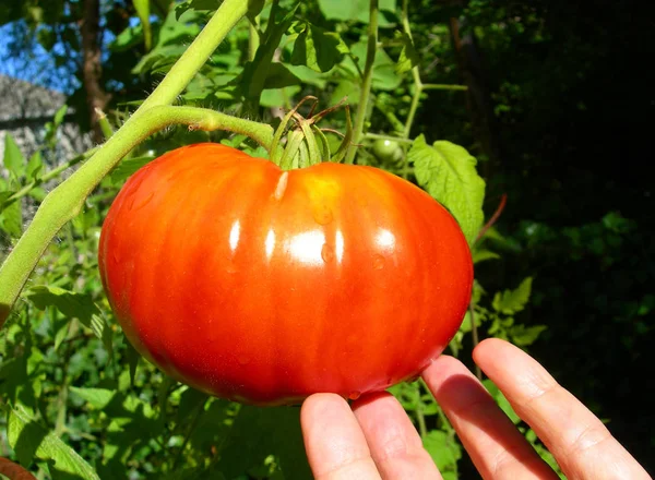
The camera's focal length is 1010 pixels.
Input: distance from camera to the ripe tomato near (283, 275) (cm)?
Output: around 28 cm
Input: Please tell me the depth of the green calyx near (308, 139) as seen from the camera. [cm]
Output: around 31 cm
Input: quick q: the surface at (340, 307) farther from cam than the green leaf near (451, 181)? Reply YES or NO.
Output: NO
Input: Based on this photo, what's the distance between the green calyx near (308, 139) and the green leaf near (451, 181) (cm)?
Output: around 7 cm
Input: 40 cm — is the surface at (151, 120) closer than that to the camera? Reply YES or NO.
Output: YES
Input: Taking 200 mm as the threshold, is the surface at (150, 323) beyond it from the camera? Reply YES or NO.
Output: YES
